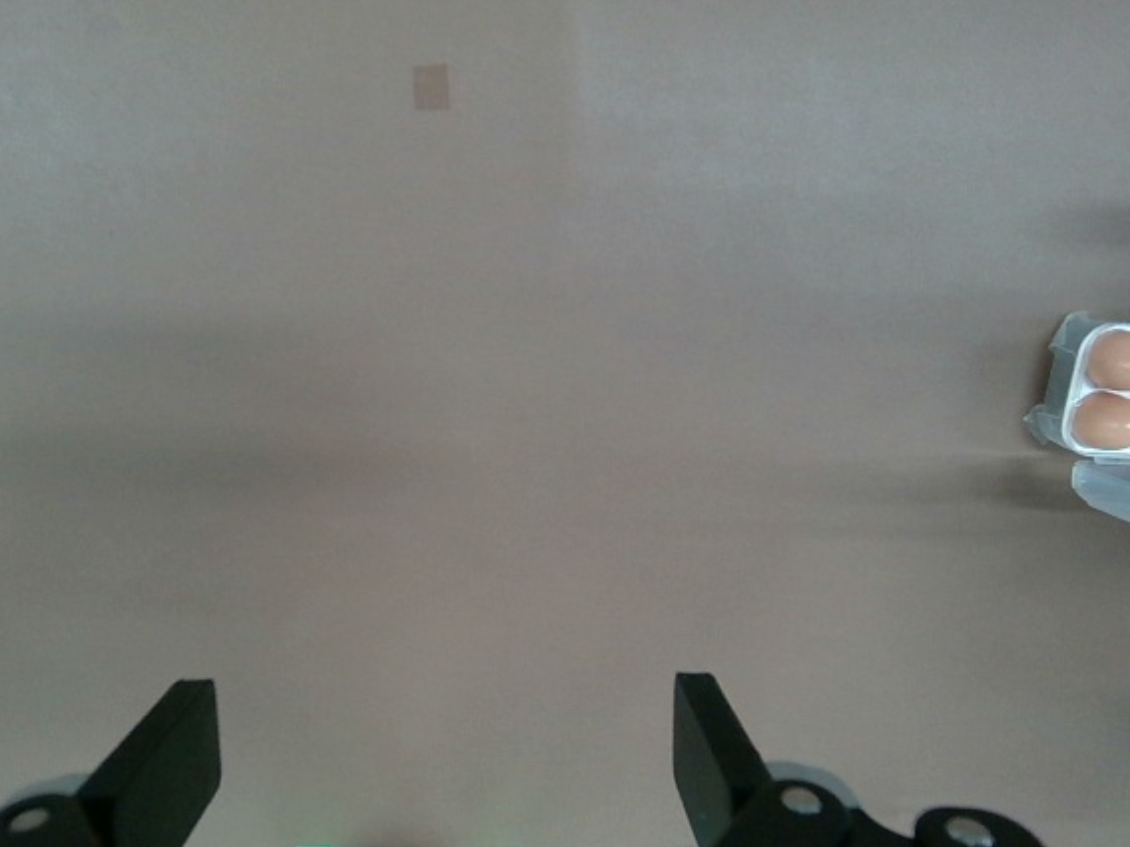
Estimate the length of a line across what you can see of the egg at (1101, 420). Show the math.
Physical span ~ 3.9 cm
Opposite edges: (1101, 393), (1101, 447)
Span in pixels = 447 - 393 = 54 px
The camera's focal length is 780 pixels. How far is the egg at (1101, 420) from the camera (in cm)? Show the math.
Distance from the camera = focal length * physical span / span in pixels = 780 * 3.9 / 54 = 56.3 cm
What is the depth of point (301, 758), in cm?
65.9
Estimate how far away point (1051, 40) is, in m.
0.533
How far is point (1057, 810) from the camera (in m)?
0.680
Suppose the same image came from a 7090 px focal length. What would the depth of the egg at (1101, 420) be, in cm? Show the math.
Distance from the camera = focal length * physical span / span in pixels = 7090 * 3.9 / 54 = 512.1 cm
